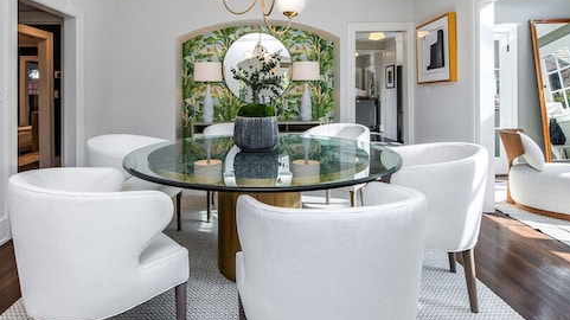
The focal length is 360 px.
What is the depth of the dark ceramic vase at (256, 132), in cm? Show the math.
Edges: (233, 134), (278, 134)
Real size: about 26.3 cm
Apparent size = 278 - 233 = 45 px
Depth = focal length * real size / apparent size = 360 * 26.3 / 45 = 210.4 cm
